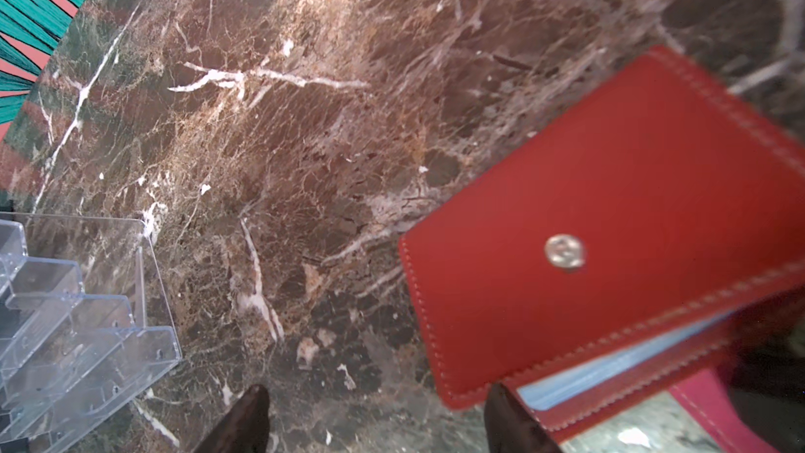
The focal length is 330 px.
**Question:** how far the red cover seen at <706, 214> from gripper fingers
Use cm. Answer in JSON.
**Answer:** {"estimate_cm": 9.6}

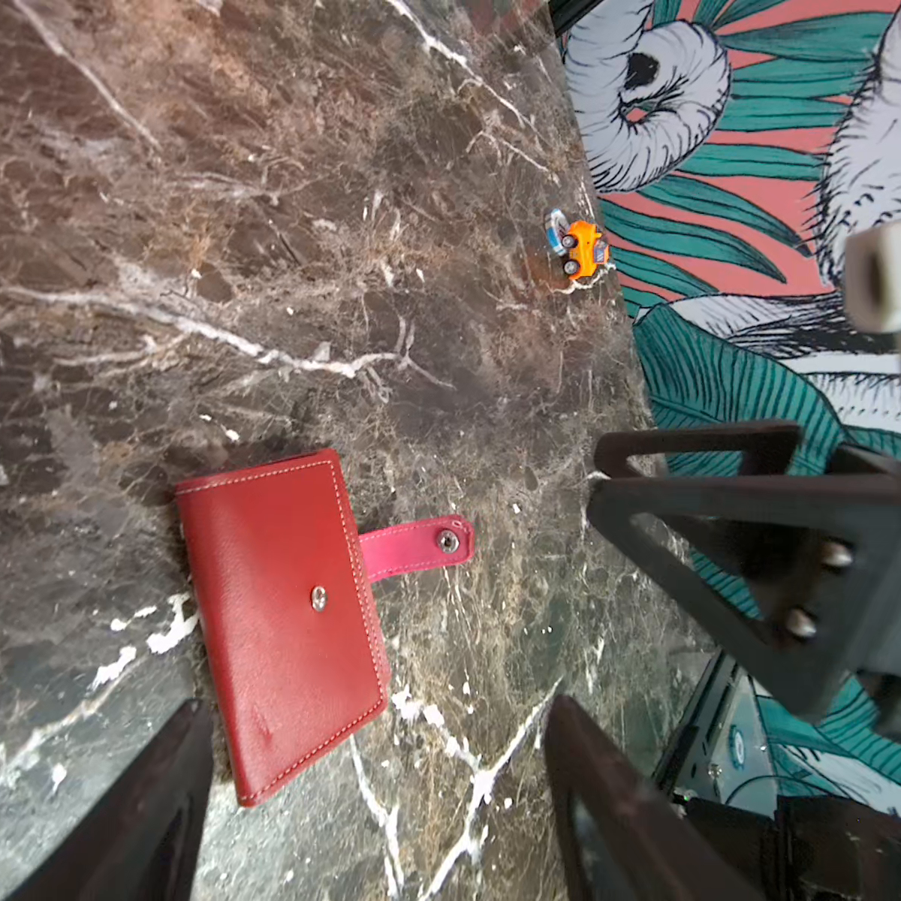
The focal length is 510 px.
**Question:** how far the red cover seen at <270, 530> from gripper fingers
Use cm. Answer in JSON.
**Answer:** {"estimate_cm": 10.6}

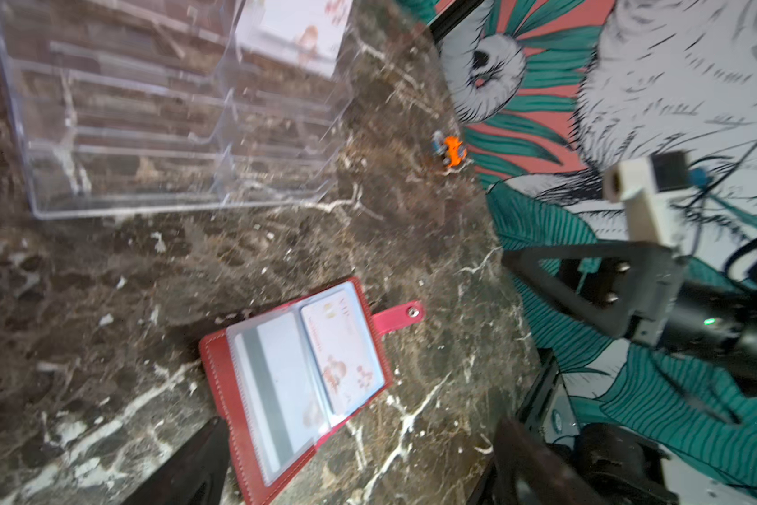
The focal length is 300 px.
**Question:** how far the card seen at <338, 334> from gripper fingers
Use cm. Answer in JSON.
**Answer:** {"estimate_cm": 17.0}

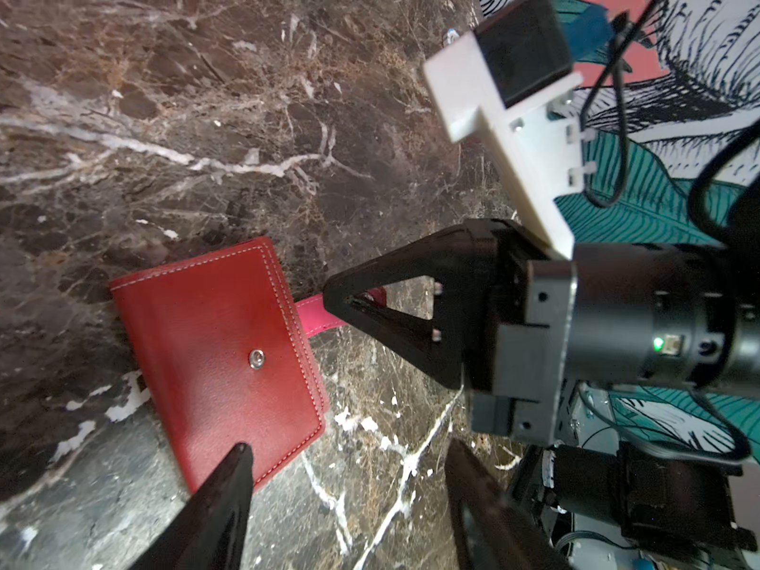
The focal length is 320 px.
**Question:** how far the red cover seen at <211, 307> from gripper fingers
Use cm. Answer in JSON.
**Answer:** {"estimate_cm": 9.1}

